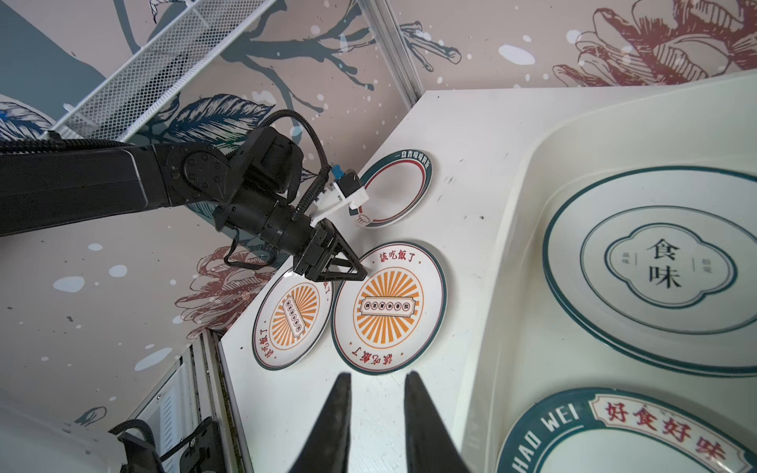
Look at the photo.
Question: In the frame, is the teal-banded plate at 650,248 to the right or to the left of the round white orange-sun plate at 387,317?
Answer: Right

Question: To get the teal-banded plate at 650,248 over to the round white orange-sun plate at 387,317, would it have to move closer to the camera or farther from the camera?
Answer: Farther

